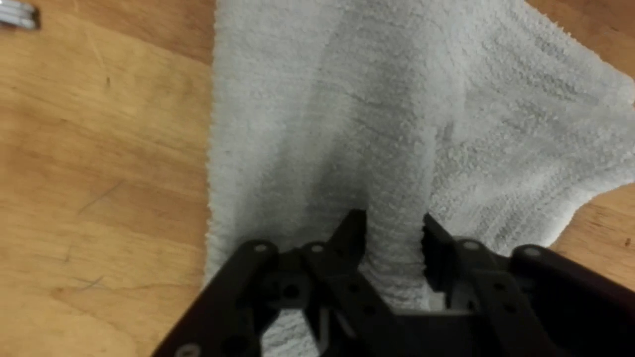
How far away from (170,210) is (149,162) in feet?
0.07

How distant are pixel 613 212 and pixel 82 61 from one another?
26.3 centimetres

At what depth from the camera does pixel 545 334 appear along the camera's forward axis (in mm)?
76

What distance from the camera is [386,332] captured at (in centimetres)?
7.8

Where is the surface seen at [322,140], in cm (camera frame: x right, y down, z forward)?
(0.1, -1.7, 15.5)

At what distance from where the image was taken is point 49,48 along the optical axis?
13.4cm

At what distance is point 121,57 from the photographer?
13.8cm

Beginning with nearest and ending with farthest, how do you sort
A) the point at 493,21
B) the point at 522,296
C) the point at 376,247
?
the point at 522,296 < the point at 376,247 < the point at 493,21

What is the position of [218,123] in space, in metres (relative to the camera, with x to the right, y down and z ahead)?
(-0.041, -0.023, 0.148)

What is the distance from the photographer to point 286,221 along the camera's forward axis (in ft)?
0.52

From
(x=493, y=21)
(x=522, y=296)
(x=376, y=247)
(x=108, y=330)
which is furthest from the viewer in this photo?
(x=108, y=330)

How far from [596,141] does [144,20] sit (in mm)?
196

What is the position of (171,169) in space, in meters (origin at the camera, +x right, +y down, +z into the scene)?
(-0.062, -0.005, 0.153)

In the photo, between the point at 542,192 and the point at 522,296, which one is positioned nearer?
the point at 522,296

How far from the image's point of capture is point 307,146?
0.509 feet

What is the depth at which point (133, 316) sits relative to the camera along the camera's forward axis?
0.17 meters

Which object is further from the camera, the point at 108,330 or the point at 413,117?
the point at 108,330

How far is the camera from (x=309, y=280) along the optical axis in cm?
10.9

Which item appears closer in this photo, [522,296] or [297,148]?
[522,296]

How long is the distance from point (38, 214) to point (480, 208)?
7.61 inches

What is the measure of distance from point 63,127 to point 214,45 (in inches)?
2.64

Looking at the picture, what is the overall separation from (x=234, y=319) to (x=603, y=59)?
199 mm

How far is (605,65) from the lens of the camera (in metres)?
0.16
